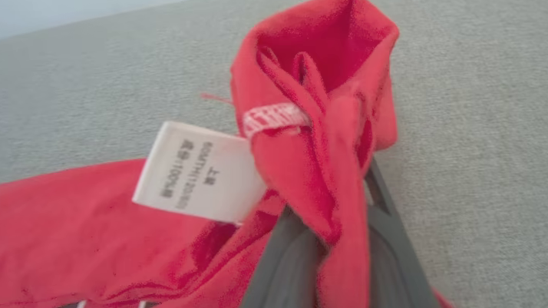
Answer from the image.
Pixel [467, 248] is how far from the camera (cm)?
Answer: About 15.8 centimetres
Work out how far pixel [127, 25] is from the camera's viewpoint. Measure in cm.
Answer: About 38.5 centimetres
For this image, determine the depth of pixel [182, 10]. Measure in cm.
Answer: About 38.2 centimetres
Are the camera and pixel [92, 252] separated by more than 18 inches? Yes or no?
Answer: No
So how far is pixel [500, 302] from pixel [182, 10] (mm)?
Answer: About 361 millimetres
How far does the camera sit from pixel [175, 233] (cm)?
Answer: About 19.5 centimetres
